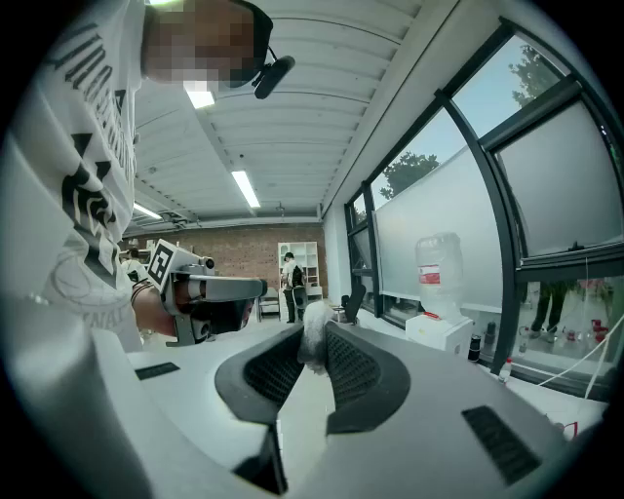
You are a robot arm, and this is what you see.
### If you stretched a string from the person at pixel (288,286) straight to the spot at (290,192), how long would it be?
2.03 meters

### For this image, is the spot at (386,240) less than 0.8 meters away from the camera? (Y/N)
N

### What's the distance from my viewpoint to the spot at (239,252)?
3.81 meters

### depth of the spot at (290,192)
3.14 meters

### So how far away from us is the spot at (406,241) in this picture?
1.58 meters

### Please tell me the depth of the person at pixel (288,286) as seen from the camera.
2.88 meters

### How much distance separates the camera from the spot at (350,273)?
3.11 meters

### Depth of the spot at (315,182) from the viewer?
2.85 meters

